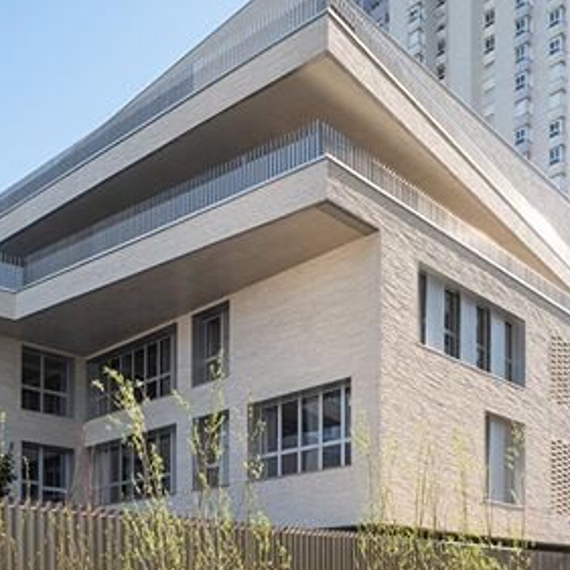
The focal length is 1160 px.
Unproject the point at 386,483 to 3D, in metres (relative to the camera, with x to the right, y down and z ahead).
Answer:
(1.33, 2.60, 15.26)

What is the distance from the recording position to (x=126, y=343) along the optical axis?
20620mm

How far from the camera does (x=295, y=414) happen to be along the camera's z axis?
17055 millimetres

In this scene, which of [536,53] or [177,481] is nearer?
[177,481]

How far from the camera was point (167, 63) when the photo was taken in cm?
2188

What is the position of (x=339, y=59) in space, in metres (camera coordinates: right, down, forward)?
(0.76, -3.12, 15.92)

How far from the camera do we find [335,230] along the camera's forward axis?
15.9 meters

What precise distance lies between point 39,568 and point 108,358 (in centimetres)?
1259

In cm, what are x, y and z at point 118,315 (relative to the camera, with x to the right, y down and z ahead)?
(-273, 49, 1928)

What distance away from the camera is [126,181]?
784 inches

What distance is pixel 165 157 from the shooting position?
19.0 metres

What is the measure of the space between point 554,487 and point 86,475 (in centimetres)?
811

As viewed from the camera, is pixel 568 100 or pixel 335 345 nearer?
pixel 335 345

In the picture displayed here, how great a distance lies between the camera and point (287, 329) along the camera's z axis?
1725 cm

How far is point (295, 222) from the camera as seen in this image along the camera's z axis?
614 inches

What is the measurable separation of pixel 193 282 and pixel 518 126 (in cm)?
3208

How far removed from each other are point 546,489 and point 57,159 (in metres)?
10.9

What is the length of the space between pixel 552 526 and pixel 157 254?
326 inches

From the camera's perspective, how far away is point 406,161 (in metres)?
19.2

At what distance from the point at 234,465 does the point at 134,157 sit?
5291mm
